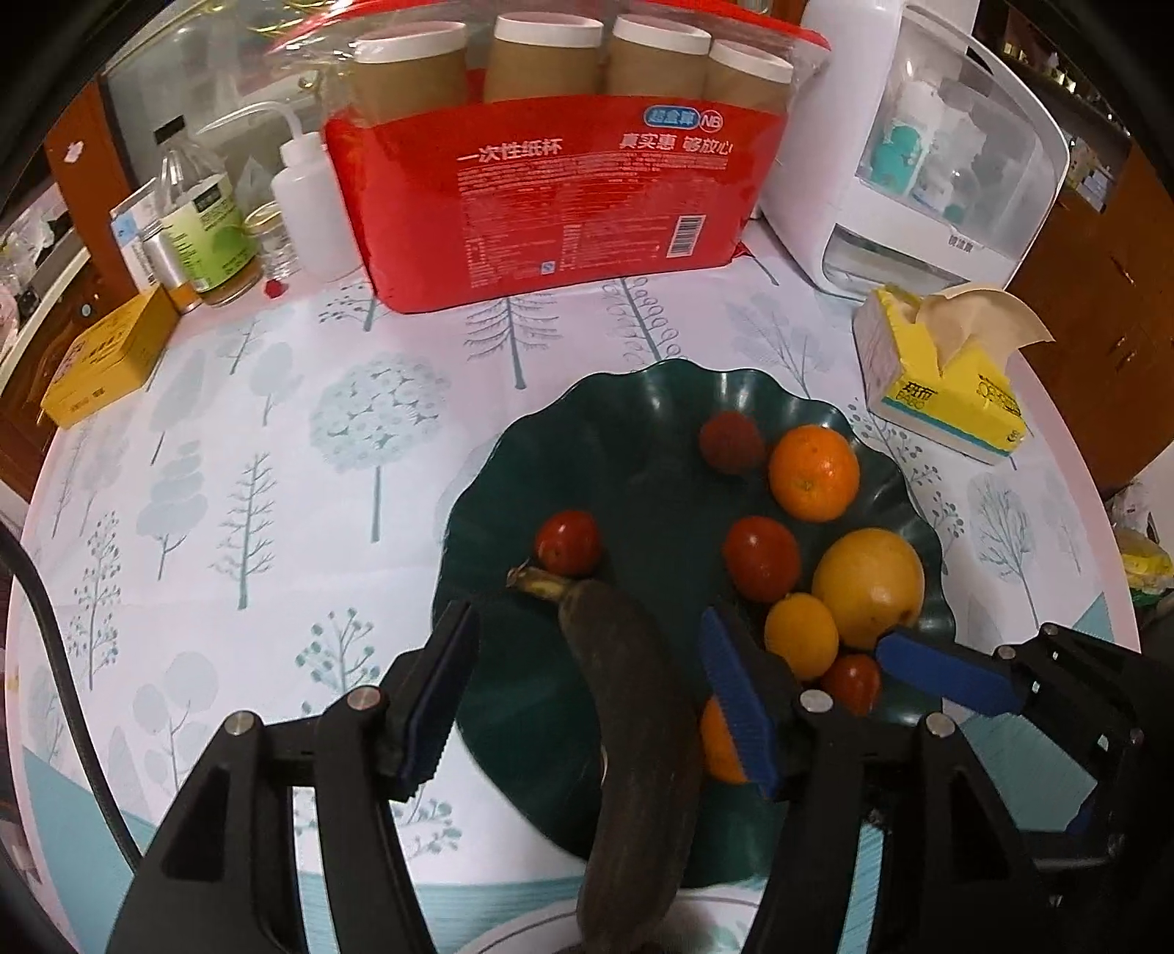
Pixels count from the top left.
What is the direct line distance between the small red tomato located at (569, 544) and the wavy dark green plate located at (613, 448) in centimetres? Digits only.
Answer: 6.1
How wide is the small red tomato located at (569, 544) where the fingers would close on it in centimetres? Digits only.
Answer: 2.6
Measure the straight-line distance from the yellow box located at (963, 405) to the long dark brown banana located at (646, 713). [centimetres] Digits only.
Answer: 27.6
